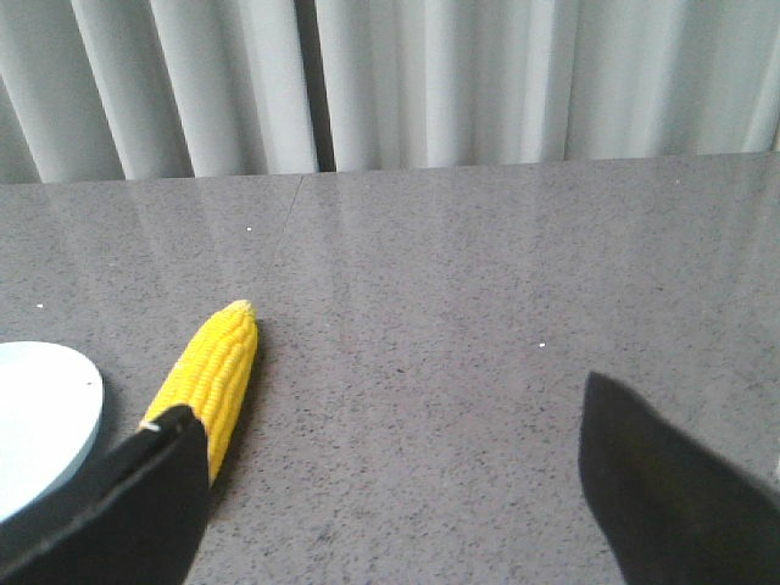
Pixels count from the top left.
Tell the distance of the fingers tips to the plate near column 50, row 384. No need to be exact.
roughly 16 in

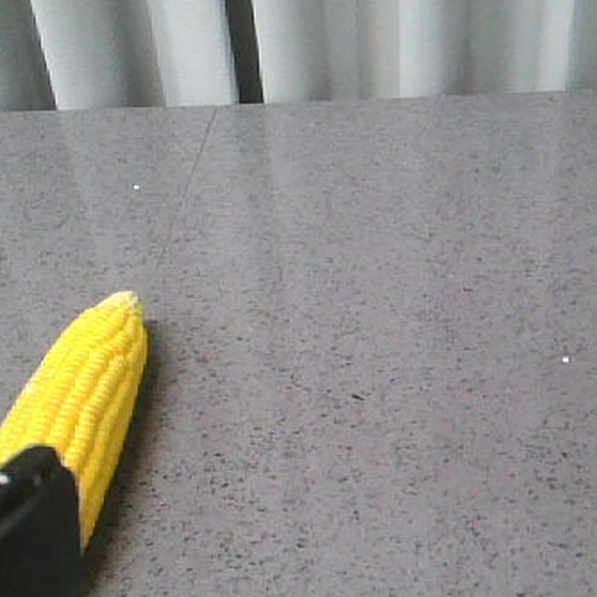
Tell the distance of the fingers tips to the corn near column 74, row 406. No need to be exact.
roughly 11 in

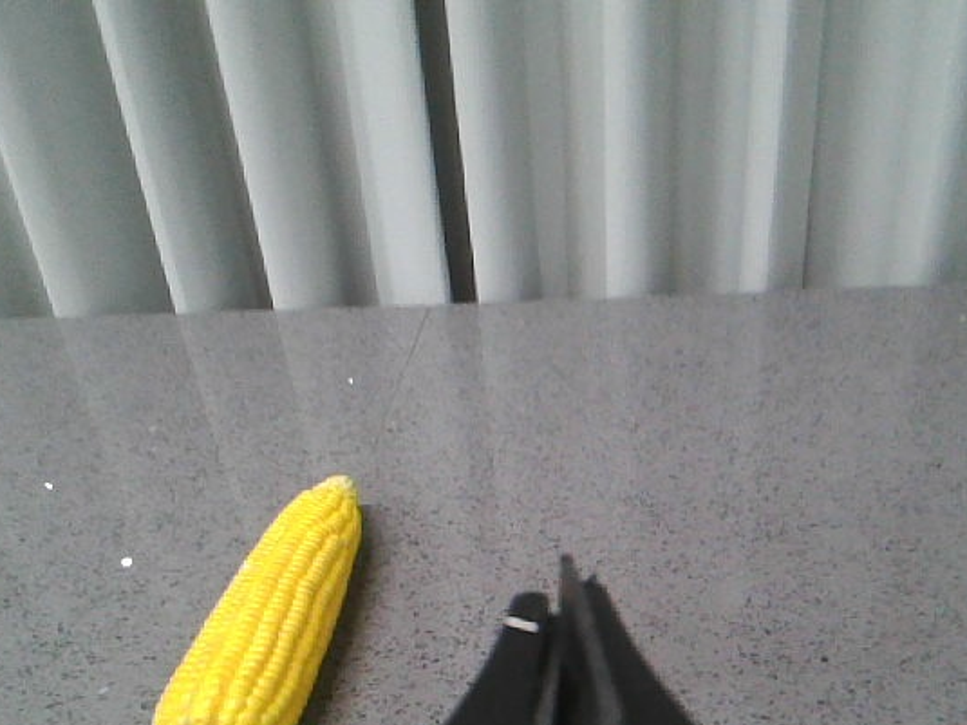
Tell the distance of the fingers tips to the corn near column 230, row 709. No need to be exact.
roughly 10 in

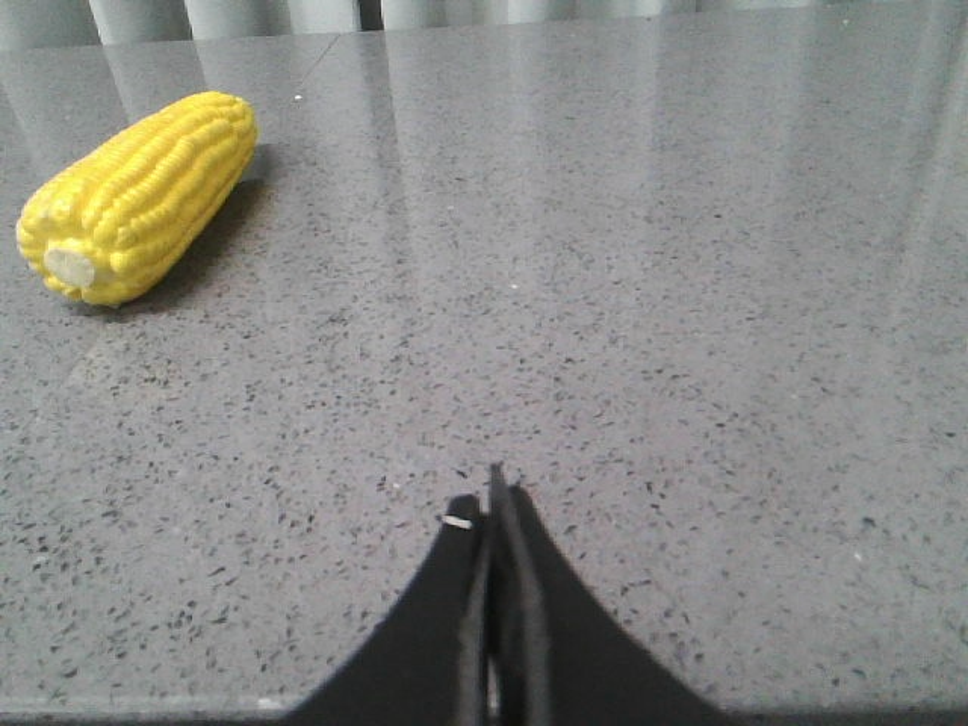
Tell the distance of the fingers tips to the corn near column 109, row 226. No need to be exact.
roughly 8 in

